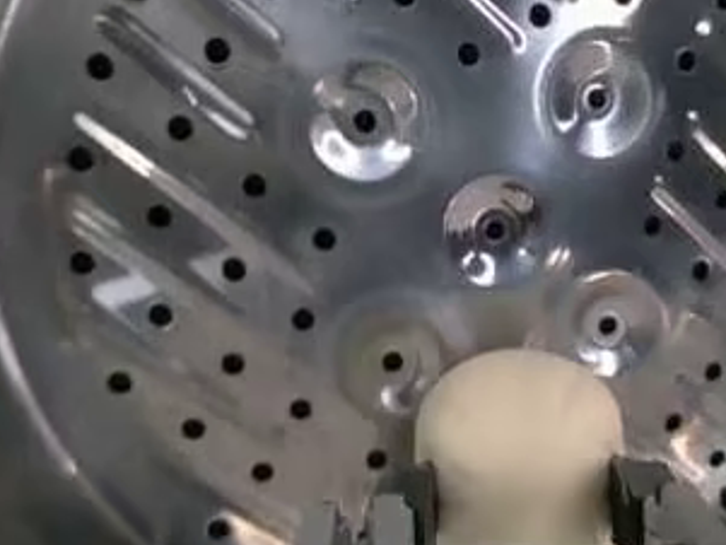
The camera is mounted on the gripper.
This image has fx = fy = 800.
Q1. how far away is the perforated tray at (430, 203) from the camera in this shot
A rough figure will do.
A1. In this image, the depth of the perforated tray at (430, 203) is roughly 0.24 metres.

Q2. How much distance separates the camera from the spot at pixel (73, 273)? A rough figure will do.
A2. Measured from the camera, the spot at pixel (73, 273) is 0.22 metres away.

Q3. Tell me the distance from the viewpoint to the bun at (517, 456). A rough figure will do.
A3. The bun at (517, 456) appears at a camera distance of 0.22 metres.

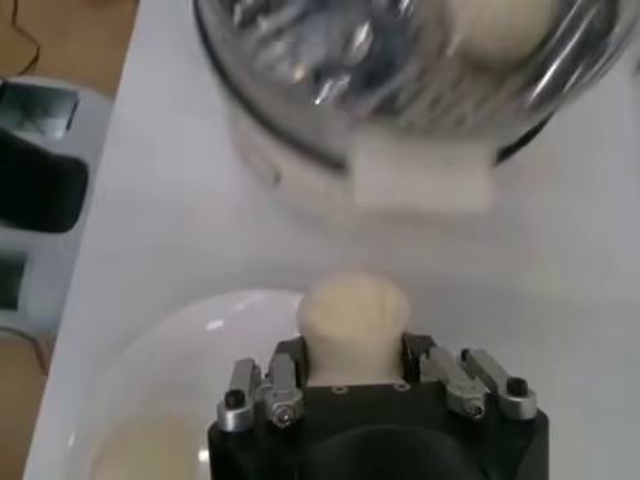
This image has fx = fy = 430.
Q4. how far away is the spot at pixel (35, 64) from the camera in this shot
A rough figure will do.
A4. In this image, the depth of the spot at pixel (35, 64) is roughly 1.24 metres.

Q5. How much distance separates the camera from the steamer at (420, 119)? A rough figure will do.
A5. Measured from the camera, the steamer at (420, 119) is 0.30 metres away.

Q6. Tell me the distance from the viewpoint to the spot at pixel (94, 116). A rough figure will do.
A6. The spot at pixel (94, 116) appears at a camera distance of 0.98 metres.

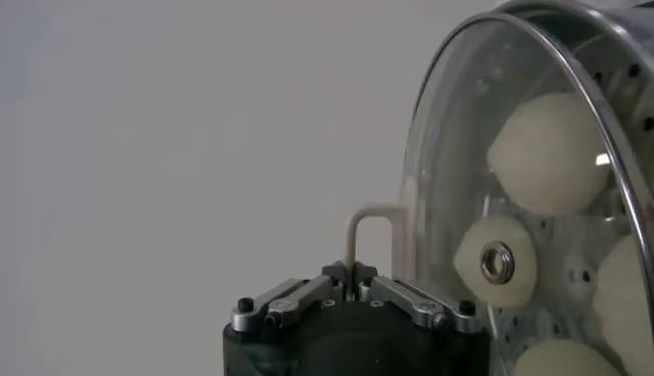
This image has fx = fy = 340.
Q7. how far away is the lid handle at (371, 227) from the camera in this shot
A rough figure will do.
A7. In this image, the depth of the lid handle at (371, 227) is roughly 0.54 metres.

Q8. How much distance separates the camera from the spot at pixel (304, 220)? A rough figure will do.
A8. Measured from the camera, the spot at pixel (304, 220) is 0.53 metres away.

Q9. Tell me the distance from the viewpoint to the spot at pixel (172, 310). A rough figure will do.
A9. The spot at pixel (172, 310) appears at a camera distance of 0.53 metres.

